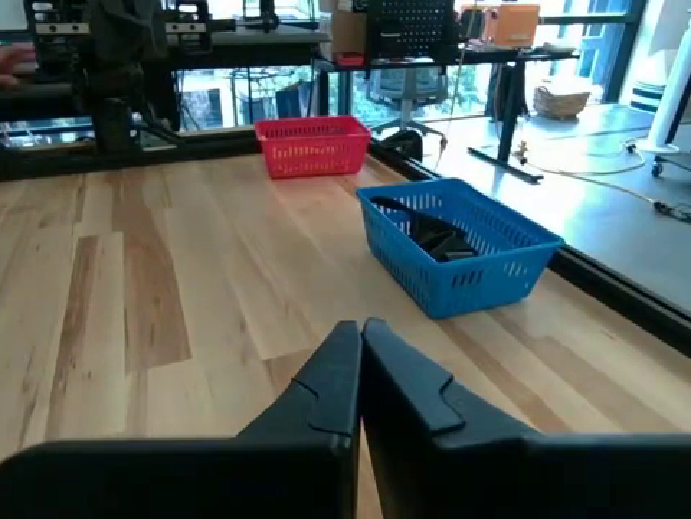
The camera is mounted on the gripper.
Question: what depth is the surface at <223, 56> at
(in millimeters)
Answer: 958mm

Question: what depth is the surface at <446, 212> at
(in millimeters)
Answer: 472mm

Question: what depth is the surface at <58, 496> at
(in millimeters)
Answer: 33mm

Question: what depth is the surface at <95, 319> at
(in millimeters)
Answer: 347mm

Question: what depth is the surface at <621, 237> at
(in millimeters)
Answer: 2414mm

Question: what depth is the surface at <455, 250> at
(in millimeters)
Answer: 396mm

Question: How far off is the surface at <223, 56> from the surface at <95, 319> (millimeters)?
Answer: 773mm

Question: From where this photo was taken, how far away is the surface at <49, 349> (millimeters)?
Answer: 315mm

